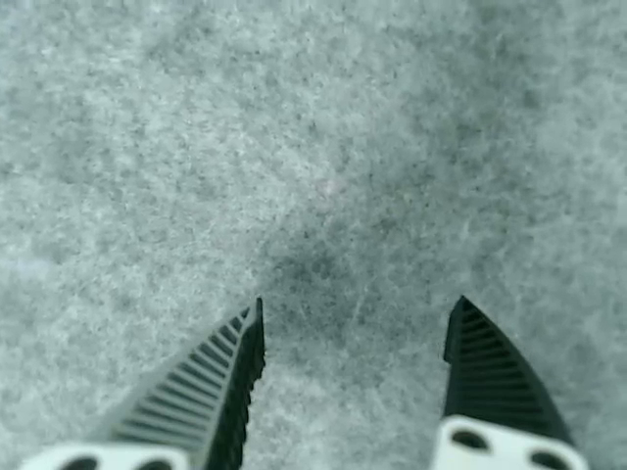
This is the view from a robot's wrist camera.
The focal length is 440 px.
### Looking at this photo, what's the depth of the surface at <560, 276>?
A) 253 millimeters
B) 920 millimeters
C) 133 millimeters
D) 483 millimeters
C

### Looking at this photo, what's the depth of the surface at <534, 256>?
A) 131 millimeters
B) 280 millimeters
A

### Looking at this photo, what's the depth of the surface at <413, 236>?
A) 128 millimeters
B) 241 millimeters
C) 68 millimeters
A

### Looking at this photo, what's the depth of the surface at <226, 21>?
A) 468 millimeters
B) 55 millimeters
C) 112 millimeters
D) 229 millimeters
C

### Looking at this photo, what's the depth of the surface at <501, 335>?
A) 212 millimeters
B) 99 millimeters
B

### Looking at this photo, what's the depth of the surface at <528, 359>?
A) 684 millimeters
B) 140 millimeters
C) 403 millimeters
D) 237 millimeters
B

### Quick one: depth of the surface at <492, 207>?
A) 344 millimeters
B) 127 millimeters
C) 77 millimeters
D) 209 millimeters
B

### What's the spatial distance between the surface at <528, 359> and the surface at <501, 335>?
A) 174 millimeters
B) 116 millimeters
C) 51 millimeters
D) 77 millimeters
C

